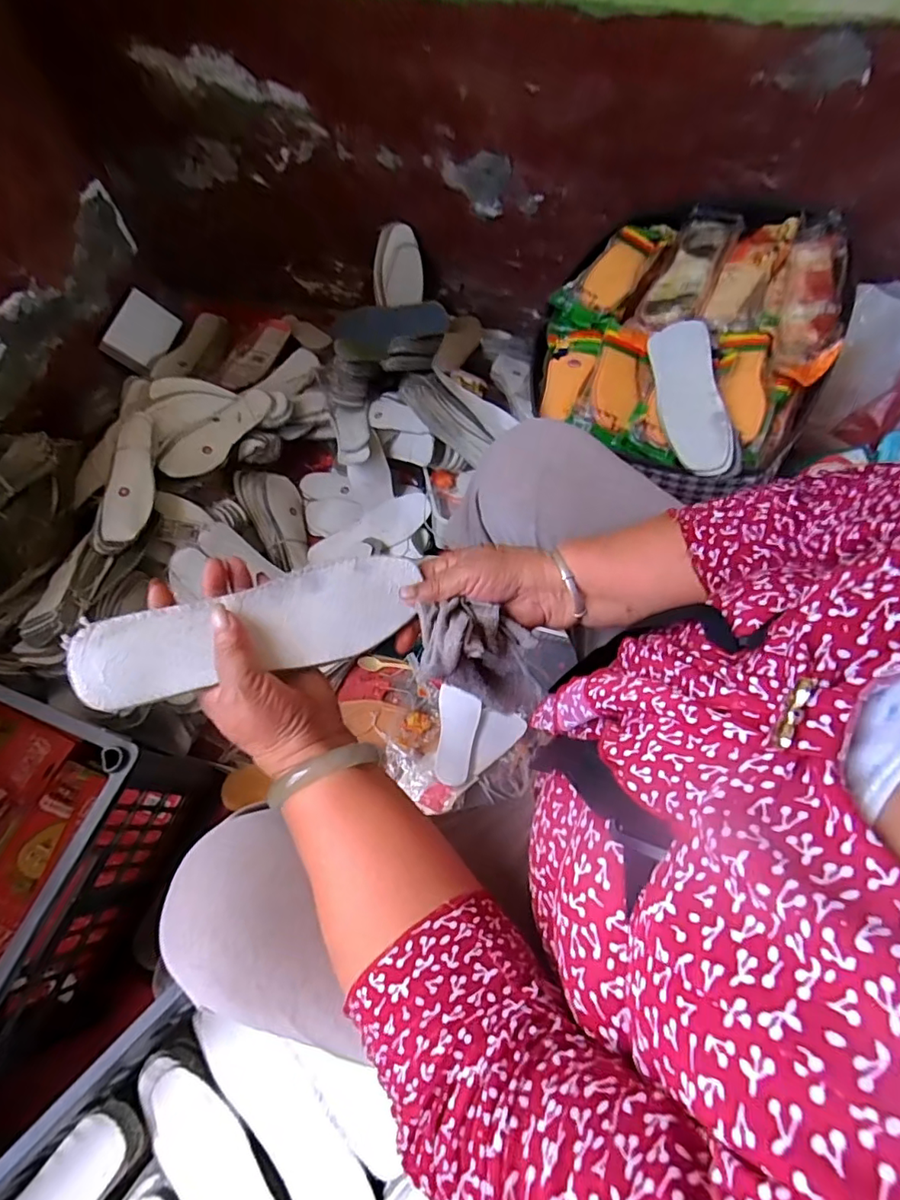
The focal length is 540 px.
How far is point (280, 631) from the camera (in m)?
0.360
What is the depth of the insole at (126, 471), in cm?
80.4
